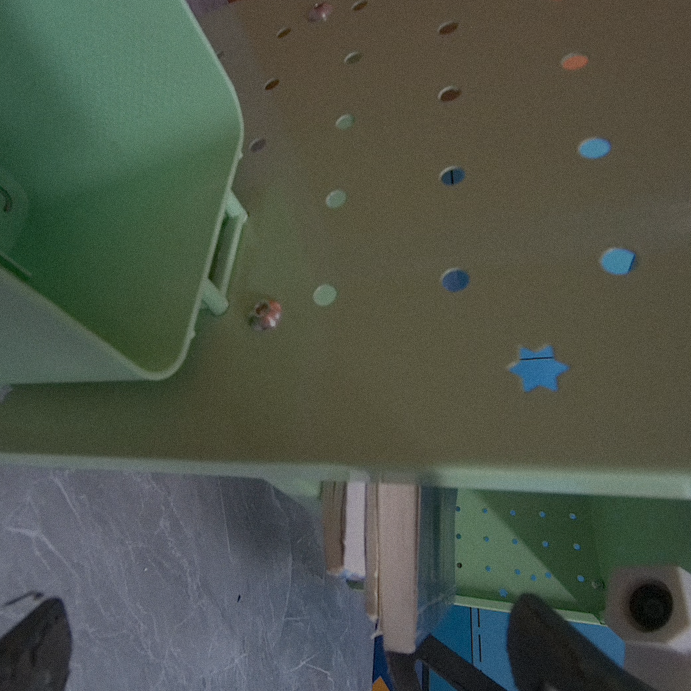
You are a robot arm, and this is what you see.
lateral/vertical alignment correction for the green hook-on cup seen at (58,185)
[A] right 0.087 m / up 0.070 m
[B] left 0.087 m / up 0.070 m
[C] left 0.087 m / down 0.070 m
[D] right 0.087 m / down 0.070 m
[B]
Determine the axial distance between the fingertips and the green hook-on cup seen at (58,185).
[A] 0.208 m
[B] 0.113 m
[B]
